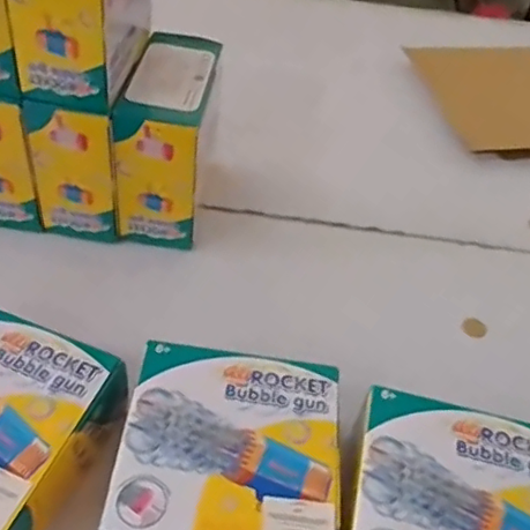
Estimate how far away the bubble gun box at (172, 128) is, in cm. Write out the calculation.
Opposite edges: (174, 33), (143, 244)
Physical size ≈ 22.9 cm
Size in the image = √((174 - 143)² + (244 - 33)²) = 213 px
Focal length ≈ 660 px
Distance = focal length × physical size / size in the image = 660 × 22.9 / 213 = 71.0 cm
